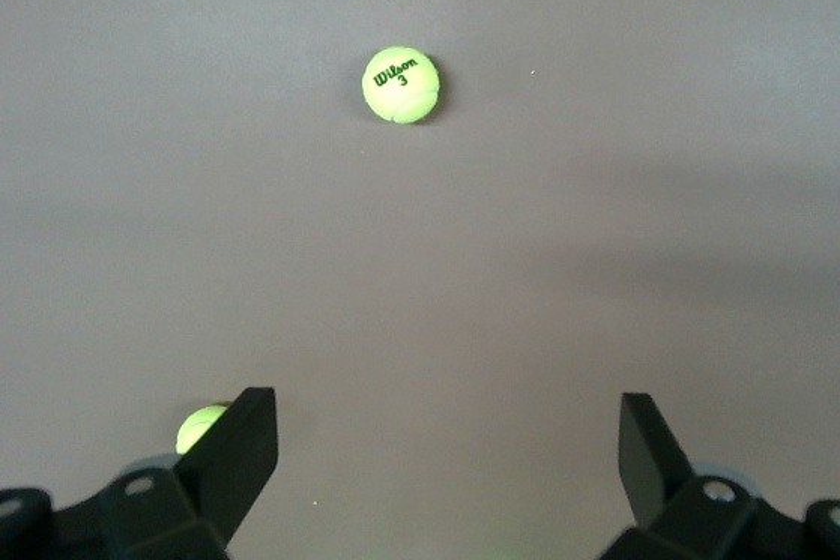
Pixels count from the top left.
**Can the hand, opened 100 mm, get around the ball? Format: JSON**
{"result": true}

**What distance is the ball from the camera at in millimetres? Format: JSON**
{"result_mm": 506}

